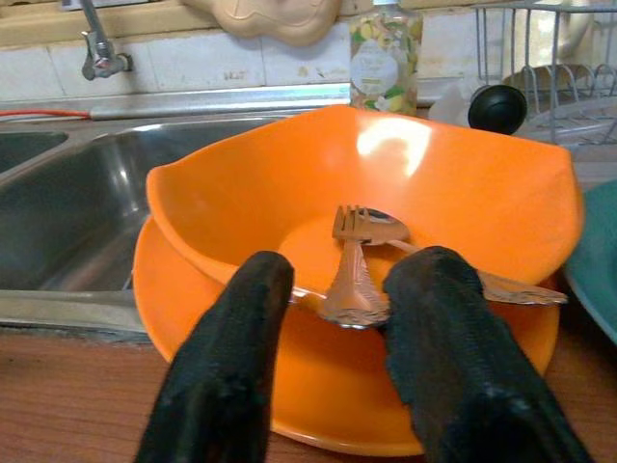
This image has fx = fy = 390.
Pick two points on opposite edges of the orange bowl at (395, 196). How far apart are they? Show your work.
Actual size ~ 18.4 cm
Edges: (151, 207), (578, 188)
Size in the image = sqrt((578 - 151)**2 + (207 - 188)**2) = 427 px
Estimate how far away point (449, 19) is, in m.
0.511
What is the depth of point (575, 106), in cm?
37.6
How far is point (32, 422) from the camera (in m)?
0.163
